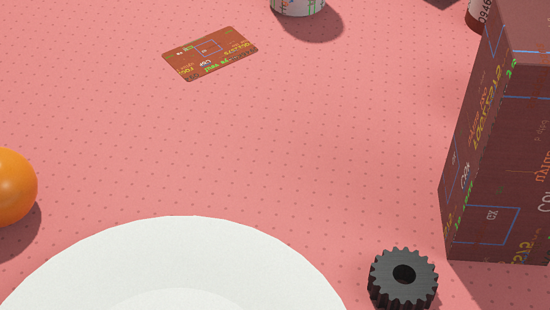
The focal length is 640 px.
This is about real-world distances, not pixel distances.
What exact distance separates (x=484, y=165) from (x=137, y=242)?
25.1 cm

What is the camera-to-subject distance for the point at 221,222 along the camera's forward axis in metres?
0.486

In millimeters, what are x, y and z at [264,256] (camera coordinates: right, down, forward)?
(-7, 74, 470)

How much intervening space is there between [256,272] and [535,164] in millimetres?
202

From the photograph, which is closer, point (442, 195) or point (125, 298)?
point (125, 298)

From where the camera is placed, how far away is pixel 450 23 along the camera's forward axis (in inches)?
27.53

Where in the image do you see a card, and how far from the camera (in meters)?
[209, 53], 0.658 meters

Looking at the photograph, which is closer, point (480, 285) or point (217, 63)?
point (480, 285)

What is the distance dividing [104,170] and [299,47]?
0.243 metres

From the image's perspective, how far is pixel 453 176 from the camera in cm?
48.0

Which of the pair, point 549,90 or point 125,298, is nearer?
point 549,90

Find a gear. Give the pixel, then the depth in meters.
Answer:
(406,272), 0.467 meters

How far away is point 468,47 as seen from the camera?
67.0 centimetres

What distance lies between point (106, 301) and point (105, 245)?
0.042 m

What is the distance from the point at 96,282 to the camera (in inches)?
18.11

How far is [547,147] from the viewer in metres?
0.395

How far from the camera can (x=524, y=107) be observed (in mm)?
373

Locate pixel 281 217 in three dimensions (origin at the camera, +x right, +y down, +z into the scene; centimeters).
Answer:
(0.5, 5.0, 51.4)

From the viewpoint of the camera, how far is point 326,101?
0.610 meters
